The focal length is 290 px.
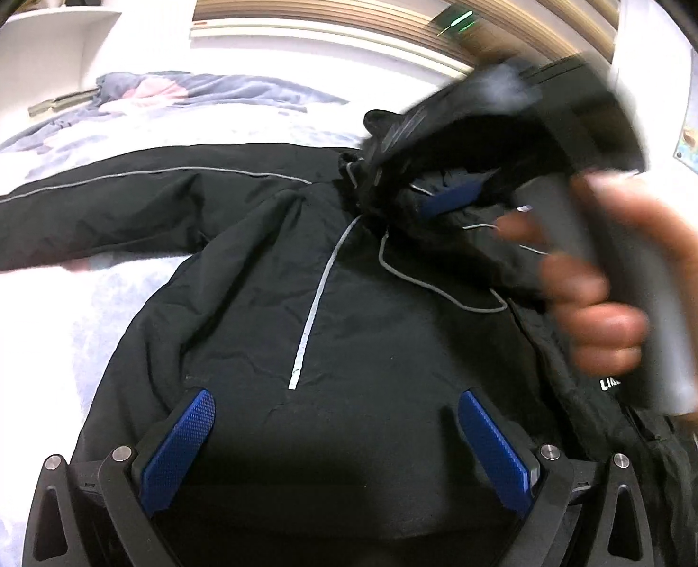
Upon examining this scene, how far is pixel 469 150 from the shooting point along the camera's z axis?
3.75 inches

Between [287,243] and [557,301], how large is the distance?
15.7 cm

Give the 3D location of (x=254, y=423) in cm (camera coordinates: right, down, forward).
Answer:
(-3.9, 5.7, 10.5)

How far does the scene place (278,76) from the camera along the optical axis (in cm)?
69.8

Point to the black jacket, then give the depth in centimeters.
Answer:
(345, 359), 13.8 centimeters

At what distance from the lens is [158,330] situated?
0.370ft

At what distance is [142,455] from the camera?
57mm

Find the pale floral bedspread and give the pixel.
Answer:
(37, 337)

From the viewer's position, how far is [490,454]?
0.079 m

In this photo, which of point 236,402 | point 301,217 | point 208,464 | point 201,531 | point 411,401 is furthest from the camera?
point 301,217

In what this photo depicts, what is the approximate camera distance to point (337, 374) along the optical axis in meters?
0.131

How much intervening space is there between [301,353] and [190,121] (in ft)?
1.709

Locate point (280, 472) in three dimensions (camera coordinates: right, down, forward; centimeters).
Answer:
(-2.6, 7.3, 9.5)

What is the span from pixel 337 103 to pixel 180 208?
0.746m

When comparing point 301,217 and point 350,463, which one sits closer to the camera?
point 350,463

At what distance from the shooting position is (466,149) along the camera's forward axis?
0.314 feet

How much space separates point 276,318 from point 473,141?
0.121 m

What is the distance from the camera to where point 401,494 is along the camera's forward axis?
0.319ft

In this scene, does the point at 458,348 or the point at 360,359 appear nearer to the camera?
the point at 360,359
